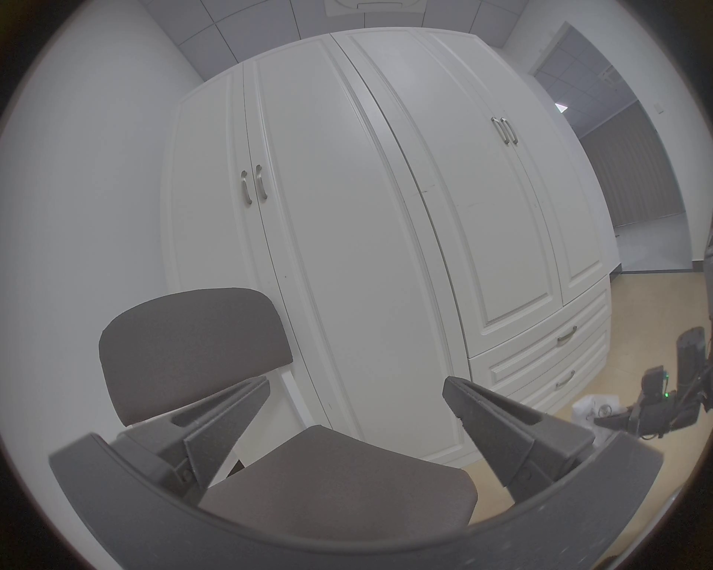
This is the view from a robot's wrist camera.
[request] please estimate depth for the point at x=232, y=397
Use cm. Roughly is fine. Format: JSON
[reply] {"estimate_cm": 6}
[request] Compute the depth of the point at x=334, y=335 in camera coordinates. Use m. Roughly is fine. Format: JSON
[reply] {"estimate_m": 0.45}
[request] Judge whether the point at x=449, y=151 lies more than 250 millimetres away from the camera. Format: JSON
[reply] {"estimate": true}
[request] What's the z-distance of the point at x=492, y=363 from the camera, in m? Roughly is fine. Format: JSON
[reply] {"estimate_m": 0.43}
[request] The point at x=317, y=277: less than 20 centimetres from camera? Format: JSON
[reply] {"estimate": false}
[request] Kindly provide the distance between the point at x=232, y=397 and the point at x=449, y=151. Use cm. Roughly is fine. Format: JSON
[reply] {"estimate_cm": 63}
